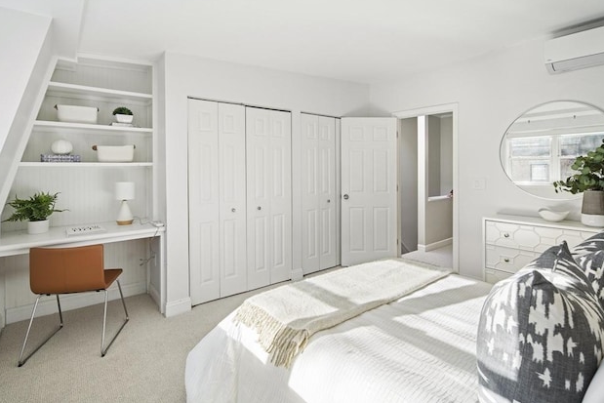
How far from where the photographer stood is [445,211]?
580 centimetres

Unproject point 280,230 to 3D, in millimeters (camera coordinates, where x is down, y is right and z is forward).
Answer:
(342, -250, 3907)

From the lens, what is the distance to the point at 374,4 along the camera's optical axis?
2344mm

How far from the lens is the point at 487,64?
3.39m

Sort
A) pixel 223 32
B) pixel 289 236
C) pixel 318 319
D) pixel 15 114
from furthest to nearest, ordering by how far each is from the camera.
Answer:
1. pixel 289 236
2. pixel 223 32
3. pixel 15 114
4. pixel 318 319

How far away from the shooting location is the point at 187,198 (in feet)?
10.7

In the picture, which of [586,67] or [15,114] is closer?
[15,114]

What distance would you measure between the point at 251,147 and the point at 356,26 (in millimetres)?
1589

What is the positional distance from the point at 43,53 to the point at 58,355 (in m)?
2.25

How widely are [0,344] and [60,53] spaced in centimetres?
245

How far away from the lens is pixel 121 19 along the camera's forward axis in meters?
2.50

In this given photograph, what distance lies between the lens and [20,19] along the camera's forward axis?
84.7 inches

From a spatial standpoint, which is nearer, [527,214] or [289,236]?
[527,214]

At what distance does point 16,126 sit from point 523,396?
3.37 metres

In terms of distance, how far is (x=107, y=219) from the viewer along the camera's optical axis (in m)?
3.47

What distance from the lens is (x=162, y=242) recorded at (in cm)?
317

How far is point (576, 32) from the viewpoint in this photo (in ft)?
9.07

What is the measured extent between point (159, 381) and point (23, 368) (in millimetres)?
998

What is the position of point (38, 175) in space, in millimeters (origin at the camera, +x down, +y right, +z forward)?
(-244, -2446, 3124)

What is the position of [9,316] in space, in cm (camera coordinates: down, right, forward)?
(103, -262, 301)

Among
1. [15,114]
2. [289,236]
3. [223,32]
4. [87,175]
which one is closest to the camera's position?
[15,114]

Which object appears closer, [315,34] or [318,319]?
[318,319]

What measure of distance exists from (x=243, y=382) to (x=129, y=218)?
7.82 ft
